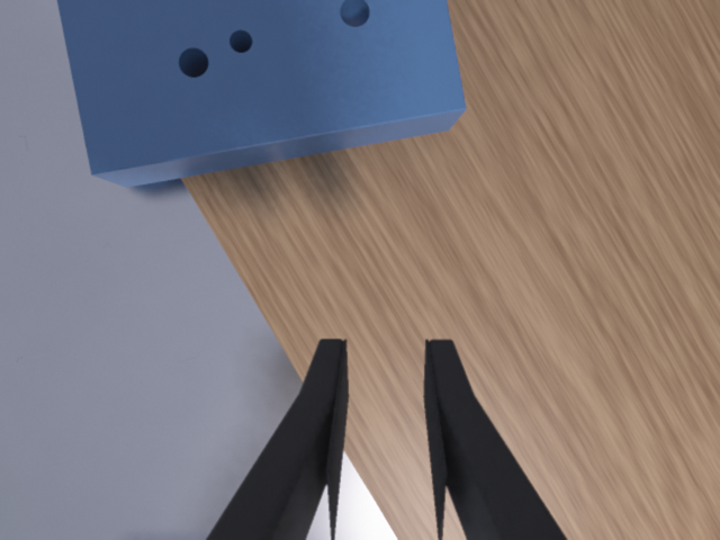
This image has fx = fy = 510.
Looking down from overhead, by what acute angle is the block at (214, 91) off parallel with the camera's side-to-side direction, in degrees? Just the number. 11
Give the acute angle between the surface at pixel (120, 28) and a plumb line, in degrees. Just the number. 90
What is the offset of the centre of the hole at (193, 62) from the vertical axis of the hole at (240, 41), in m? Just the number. 0.017
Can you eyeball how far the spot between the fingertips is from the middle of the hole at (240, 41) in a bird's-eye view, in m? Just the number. 0.111
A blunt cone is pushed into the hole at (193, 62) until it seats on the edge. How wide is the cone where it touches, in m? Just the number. 0.010
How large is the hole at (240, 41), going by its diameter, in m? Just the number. 0.008
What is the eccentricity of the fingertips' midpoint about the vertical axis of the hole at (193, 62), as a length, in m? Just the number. 0.112
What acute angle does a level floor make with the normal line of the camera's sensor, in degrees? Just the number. 87
